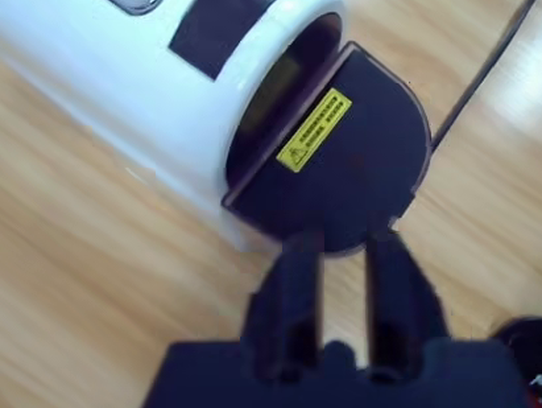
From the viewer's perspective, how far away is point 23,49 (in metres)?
0.19

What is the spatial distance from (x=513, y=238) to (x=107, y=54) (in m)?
0.35

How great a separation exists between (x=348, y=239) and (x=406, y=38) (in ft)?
0.99

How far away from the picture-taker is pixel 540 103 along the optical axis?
1.237ft

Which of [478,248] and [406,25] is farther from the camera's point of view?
[406,25]

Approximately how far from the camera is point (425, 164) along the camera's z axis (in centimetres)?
18.6

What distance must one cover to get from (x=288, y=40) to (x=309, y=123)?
0.05 m

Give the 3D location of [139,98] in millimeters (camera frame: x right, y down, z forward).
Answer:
(-48, -38, 160)

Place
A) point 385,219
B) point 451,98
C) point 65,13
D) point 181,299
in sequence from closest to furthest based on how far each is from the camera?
1. point 65,13
2. point 385,219
3. point 181,299
4. point 451,98

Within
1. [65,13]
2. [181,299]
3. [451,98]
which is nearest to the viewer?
[65,13]

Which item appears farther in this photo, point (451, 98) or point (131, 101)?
point (451, 98)

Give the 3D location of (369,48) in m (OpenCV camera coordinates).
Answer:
(0.098, -0.153, 0.395)

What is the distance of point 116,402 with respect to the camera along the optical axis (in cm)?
31.6

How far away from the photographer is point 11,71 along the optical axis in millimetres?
389

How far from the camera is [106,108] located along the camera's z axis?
0.18 metres

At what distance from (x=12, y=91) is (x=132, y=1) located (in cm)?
29.3

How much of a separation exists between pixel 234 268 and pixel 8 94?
0.800ft

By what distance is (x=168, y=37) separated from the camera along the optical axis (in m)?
0.15

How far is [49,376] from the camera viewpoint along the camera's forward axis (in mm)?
322

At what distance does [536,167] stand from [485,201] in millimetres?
67

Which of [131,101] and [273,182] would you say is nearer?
[131,101]

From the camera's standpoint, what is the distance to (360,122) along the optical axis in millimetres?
190

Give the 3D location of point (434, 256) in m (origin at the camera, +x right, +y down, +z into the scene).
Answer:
(0.150, 0.048, 0.341)
